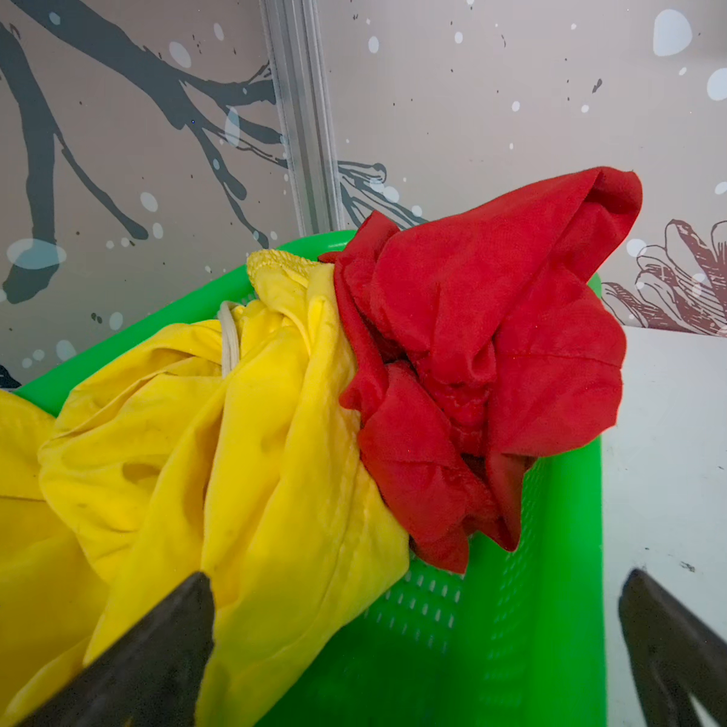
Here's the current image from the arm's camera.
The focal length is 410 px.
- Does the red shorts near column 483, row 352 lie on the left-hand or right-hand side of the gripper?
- right
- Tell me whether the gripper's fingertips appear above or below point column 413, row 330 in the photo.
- below
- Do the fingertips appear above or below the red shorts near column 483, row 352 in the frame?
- below
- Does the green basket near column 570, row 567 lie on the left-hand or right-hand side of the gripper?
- right
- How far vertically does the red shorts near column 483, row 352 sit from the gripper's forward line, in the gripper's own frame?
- up 13 millimeters
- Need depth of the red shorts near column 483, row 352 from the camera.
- about 169 millimeters
